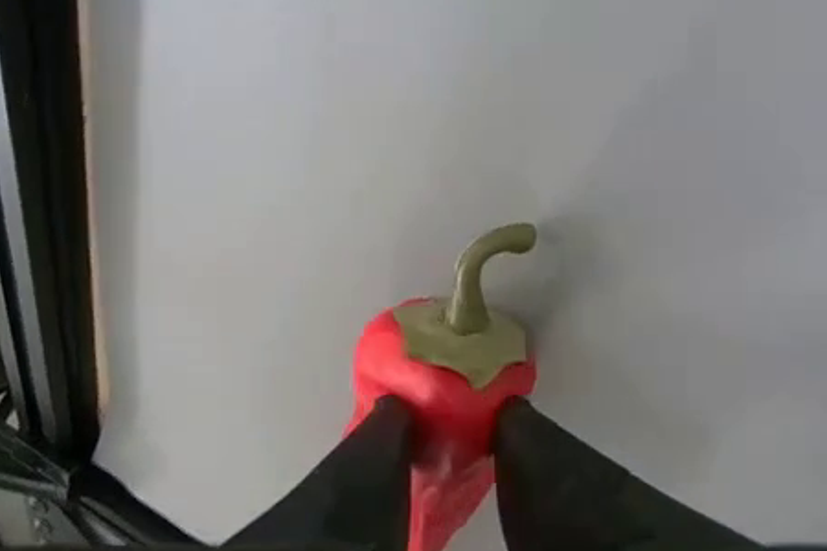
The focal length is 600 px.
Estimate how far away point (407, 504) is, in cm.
9.5
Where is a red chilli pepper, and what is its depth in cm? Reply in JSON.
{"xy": [443, 357], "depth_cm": 9.5}
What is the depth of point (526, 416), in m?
0.096
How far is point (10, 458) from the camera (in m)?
0.196
